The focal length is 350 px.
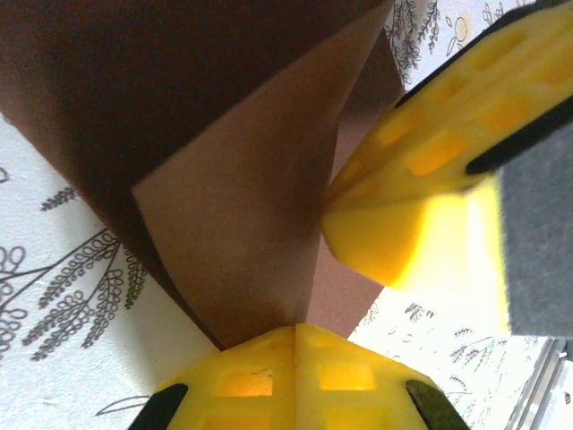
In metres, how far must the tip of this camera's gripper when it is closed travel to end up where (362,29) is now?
0.089

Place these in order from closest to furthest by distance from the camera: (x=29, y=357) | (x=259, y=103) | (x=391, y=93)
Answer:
(x=29, y=357)
(x=259, y=103)
(x=391, y=93)

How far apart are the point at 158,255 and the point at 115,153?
0.83 inches

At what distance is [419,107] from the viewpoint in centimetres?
8.0

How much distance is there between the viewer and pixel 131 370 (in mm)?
69

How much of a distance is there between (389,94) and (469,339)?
5.14 inches

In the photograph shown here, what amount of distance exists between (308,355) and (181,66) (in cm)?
6.4

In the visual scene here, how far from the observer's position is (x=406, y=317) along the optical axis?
13.1 centimetres

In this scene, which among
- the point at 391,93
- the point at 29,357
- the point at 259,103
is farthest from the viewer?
the point at 391,93

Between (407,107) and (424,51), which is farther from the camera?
(424,51)

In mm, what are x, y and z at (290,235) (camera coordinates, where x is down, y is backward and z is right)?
(5, -88, 0)

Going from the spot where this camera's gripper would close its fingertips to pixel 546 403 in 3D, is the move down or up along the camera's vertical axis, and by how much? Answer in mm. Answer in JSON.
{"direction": "down", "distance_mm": 118}

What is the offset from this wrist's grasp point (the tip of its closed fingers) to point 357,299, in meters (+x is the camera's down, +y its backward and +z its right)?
(-0.008, -0.017, 0.020)

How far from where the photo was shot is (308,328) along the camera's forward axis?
0.088 m

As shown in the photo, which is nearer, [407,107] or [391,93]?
[407,107]

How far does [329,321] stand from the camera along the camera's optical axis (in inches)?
4.05

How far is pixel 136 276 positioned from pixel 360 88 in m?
0.077

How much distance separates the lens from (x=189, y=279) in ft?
0.243

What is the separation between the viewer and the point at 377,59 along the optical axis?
0.104 m

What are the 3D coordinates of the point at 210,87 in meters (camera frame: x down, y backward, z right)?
(-0.027, -0.072, -0.016)

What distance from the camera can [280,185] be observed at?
84 mm

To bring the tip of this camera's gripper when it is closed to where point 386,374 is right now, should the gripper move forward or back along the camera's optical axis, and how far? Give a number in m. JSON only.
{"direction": "back", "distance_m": 0.028}

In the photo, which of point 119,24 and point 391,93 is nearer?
point 119,24

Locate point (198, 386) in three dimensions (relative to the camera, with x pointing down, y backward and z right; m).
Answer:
(0.031, -0.064, -0.017)

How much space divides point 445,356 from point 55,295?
0.510 feet

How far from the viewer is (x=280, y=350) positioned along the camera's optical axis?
0.251 ft
